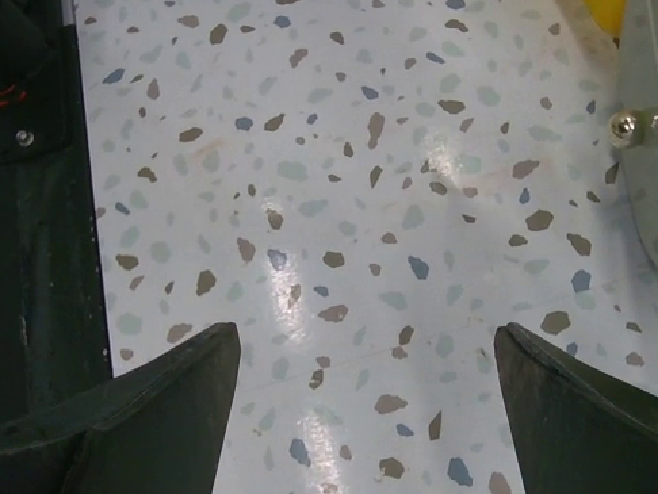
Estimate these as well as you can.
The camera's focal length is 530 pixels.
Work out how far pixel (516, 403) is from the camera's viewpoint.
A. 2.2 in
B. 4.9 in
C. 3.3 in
B
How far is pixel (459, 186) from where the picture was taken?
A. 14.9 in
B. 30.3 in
A
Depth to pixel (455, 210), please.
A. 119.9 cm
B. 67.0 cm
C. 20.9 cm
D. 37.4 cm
D
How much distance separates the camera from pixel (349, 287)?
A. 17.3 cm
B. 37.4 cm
B
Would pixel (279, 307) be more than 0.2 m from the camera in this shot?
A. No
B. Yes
B
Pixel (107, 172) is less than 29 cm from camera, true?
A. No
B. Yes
A
